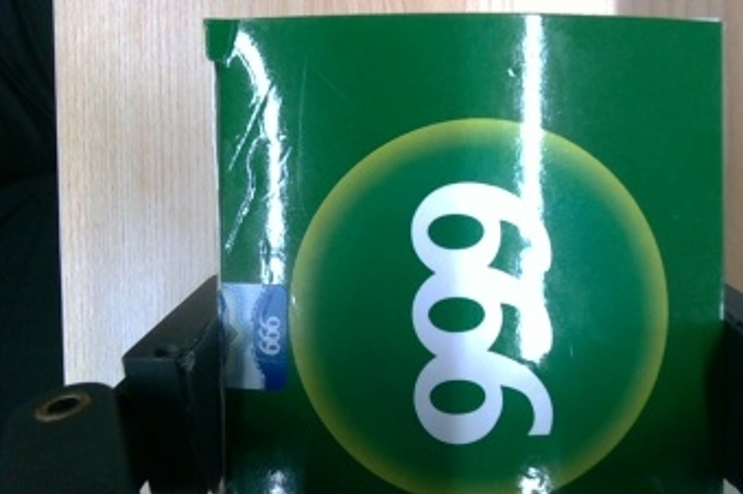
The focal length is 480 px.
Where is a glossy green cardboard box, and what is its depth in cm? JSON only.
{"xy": [468, 158], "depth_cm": 7.0}
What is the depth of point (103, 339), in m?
0.16
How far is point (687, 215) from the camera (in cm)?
7.2
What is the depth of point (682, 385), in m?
0.07
